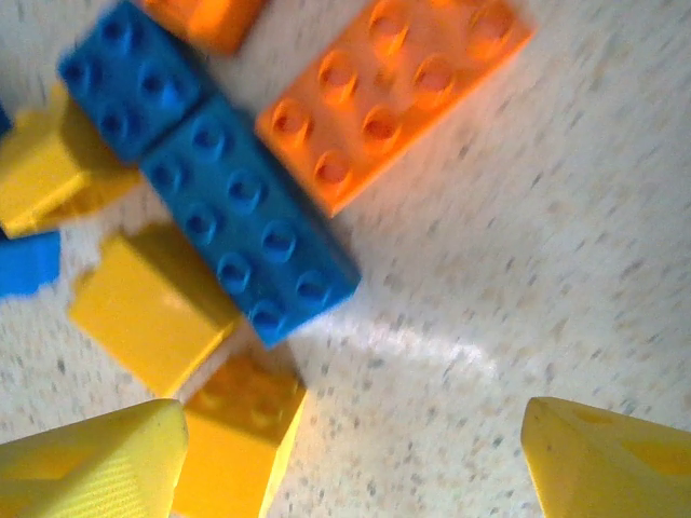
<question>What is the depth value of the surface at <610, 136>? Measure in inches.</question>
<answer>4.5 in</answer>
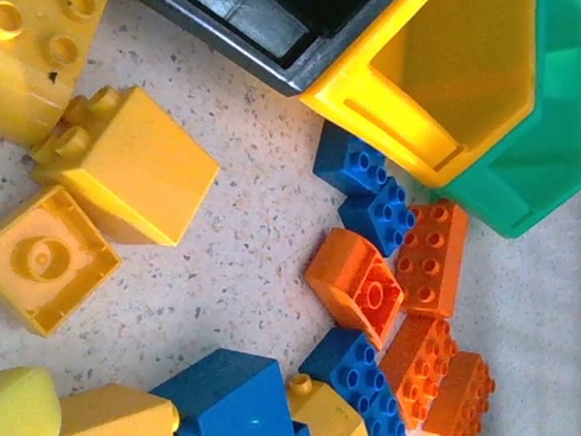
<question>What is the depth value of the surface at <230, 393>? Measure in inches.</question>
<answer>7.2 in</answer>
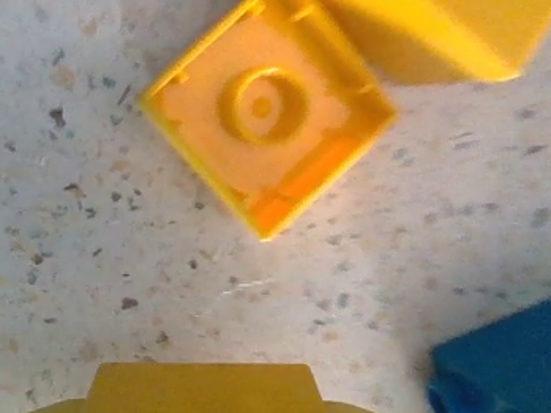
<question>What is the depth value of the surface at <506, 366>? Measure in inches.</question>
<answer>4.7 in</answer>
